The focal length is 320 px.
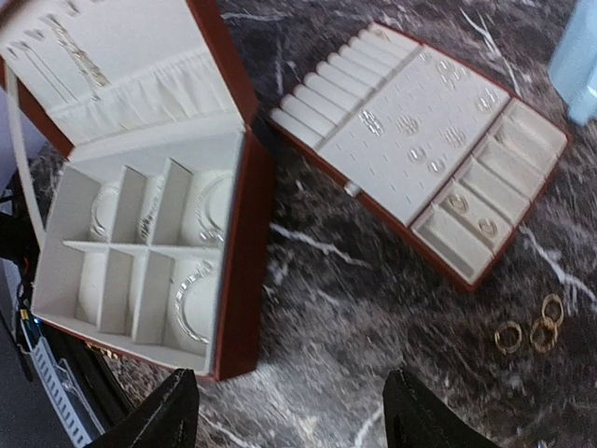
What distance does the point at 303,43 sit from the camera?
1.010ft

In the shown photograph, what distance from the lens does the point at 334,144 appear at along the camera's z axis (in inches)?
9.22

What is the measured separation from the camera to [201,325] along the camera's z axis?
244 millimetres

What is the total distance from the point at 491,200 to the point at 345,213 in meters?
0.109

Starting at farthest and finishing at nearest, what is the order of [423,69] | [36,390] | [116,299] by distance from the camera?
[36,390], [116,299], [423,69]

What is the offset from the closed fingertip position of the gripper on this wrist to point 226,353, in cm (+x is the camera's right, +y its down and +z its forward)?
(-3.9, 2.7, 9.0)

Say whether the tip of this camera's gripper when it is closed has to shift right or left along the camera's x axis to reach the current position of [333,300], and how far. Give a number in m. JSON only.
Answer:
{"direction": "right", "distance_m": 0.031}

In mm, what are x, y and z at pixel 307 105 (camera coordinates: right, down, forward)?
(15, -99, 254)

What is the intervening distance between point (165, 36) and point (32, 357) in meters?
0.417

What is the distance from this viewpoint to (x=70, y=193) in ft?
0.951

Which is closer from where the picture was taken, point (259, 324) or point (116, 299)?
point (259, 324)

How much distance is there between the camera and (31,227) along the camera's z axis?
1.174ft

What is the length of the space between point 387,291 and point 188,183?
0.640 ft

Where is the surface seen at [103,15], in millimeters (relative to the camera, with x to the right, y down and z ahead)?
(-128, -143, 161)

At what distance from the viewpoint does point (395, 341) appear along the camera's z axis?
20.2 cm

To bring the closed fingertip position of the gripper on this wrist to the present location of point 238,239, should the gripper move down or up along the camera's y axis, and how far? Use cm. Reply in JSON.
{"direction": "up", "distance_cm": 4.3}

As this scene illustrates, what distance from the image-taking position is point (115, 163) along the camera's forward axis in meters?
0.281

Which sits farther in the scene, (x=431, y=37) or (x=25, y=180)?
(x=431, y=37)

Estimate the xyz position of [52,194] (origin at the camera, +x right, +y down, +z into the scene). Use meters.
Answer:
(-0.346, -0.044, 0.378)

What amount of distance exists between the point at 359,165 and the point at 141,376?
0.263 meters

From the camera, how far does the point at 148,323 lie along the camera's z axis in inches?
9.23

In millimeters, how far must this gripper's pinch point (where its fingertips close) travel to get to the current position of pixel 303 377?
134

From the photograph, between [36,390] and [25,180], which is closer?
[25,180]

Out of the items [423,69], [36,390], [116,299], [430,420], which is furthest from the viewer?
[36,390]

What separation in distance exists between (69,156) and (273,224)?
24.2cm

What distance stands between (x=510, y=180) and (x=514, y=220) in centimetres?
2.9

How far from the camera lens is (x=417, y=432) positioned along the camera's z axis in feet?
0.209
